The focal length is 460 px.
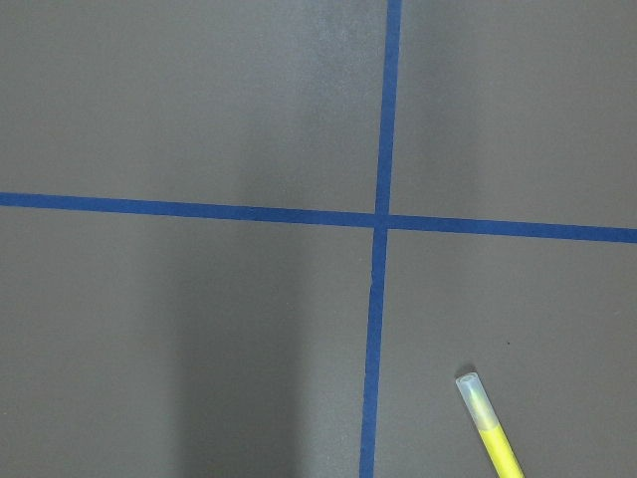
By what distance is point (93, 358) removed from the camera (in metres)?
0.332

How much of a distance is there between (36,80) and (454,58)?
12.13 inches

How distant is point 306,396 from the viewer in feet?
1.066

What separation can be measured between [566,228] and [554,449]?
0.503 ft

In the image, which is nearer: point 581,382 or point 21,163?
point 581,382

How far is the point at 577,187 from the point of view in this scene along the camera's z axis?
1.054 ft

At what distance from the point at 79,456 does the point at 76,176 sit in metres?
0.203

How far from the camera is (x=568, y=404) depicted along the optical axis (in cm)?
31.7

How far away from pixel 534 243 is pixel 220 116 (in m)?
0.242

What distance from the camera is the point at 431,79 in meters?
0.328

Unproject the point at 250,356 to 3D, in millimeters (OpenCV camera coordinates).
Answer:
(-49, 85, 328)

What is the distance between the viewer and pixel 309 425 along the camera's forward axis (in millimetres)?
324

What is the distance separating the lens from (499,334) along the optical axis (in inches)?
12.62

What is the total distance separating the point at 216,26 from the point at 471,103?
19.3 cm

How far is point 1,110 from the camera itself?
342mm

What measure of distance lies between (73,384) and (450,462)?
274 millimetres

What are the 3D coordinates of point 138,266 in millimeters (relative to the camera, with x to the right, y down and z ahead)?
(-130, 21, 333)

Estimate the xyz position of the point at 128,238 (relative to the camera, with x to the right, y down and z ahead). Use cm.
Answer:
(-13.8, 0.1, 33.4)

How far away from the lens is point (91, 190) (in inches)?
13.25
